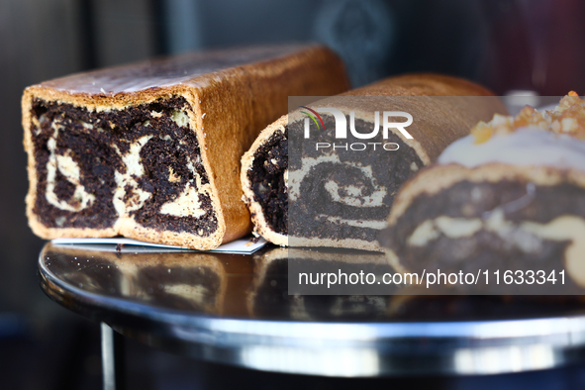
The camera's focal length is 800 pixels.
the glazed pastry located at (161, 141) breadth: 114mm
